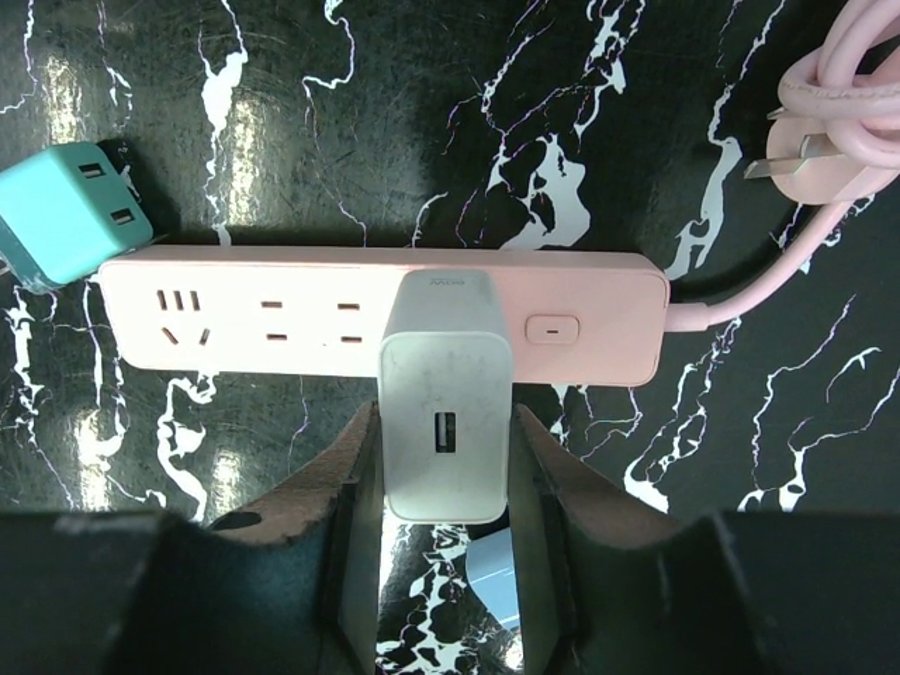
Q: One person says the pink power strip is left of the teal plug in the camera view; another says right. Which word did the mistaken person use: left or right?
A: left
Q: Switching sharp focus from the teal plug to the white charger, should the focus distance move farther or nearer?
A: nearer
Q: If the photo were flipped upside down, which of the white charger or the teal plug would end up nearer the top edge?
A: the white charger
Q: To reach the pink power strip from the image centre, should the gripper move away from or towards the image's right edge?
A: away from
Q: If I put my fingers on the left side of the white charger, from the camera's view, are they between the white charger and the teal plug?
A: yes
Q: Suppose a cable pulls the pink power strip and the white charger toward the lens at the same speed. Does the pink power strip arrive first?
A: no
